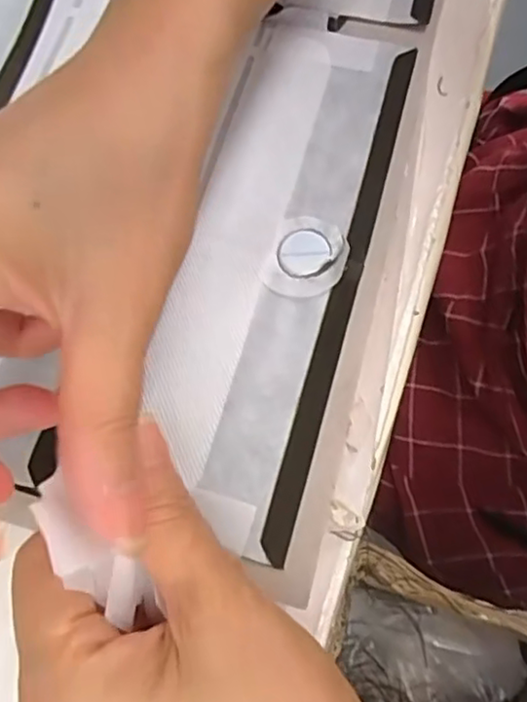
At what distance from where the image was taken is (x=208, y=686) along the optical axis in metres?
0.158

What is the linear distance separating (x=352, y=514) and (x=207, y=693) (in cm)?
9.9

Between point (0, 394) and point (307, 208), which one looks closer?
point (0, 394)

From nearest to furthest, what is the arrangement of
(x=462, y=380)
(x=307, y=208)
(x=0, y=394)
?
(x=0, y=394) < (x=307, y=208) < (x=462, y=380)

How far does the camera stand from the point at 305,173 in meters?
0.271

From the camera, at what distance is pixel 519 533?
1.400ft

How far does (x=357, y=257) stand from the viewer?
0.829 feet

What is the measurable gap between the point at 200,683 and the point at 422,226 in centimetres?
21.4

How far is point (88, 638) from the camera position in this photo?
6.44 inches

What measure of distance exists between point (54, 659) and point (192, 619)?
3.4 centimetres

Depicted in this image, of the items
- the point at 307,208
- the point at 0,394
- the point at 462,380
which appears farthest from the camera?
the point at 462,380

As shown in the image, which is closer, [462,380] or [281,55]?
[281,55]

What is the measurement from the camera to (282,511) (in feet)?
0.740

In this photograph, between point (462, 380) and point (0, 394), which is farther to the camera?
point (462, 380)

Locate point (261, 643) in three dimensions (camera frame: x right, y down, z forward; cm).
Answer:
(0.0, 7.4, 16.7)

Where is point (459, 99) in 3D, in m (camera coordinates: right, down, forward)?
(0.100, -0.128, 0.312)

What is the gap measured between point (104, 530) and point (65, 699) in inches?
1.54

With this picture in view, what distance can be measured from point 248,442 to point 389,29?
0.204 m

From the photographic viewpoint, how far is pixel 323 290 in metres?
0.250

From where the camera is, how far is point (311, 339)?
0.806 feet

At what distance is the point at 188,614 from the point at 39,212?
4.23 inches

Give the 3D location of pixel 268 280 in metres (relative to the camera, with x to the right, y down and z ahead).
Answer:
(0.002, -0.029, 0.253)

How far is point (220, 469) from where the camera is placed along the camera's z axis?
0.752 ft
